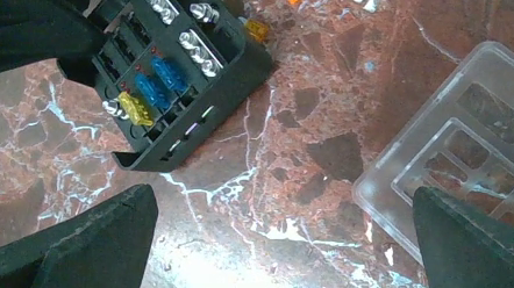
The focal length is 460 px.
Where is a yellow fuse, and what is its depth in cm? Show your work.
Position in the image: (135, 108)
Endpoints: (124, 92), (147, 126)
Span in the image = sqrt((147 - 124)^2 + (126 - 92)^2) = 41 px
Real span ≈ 2.1 cm
Distance from the camera = focal length * real span / span in the image = 460 * 2.1 / 41 = 23.6 cm
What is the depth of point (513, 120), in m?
0.177
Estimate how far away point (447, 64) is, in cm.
20.6
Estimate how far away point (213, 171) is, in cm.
24.3
